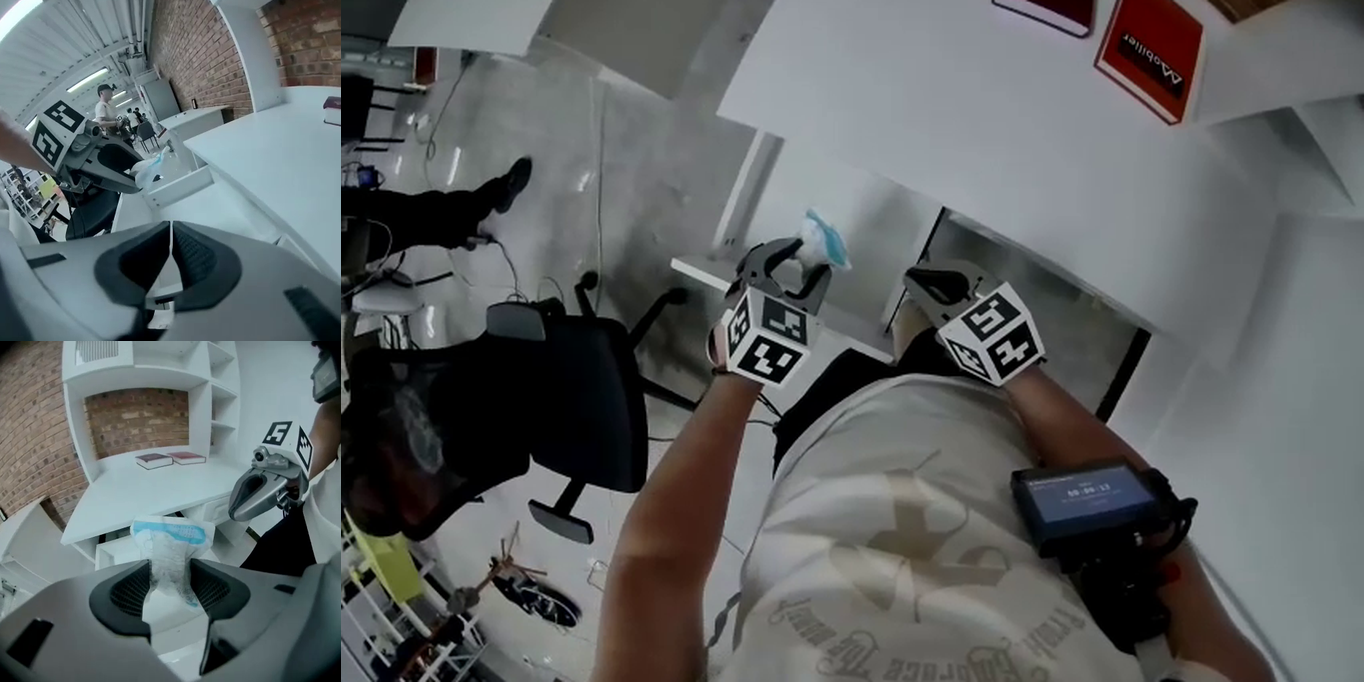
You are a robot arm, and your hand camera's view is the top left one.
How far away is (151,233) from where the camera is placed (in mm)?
87

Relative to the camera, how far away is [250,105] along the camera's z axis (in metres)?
0.729

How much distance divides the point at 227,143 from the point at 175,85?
2248mm

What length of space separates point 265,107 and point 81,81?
12.108ft

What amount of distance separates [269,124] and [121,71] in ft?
15.743

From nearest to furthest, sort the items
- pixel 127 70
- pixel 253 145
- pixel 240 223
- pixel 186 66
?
pixel 253 145, pixel 240 223, pixel 186 66, pixel 127 70

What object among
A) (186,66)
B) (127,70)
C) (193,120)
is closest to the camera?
(193,120)

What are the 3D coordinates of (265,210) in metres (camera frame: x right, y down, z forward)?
(0.118, 0.052, 0.124)

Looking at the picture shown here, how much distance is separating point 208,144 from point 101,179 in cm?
28.8

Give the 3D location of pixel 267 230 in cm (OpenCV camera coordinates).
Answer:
(20.4, 13.0, 19.9)

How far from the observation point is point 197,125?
979 millimetres

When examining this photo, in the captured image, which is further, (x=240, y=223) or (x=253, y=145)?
(x=240, y=223)

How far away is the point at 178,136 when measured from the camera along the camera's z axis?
1002mm

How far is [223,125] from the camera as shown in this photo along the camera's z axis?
1.393 ft

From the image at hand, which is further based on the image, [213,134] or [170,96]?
[170,96]

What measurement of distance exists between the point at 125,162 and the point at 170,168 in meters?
1.853

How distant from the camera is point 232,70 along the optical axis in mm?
682

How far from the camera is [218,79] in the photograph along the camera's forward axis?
2.929 feet

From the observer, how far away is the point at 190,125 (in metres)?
0.971

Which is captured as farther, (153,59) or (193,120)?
(153,59)

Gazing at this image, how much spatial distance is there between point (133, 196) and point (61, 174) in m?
0.260

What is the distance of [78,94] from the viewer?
10.156 feet

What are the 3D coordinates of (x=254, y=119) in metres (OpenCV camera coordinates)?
(0.315, -0.186, 0.365)
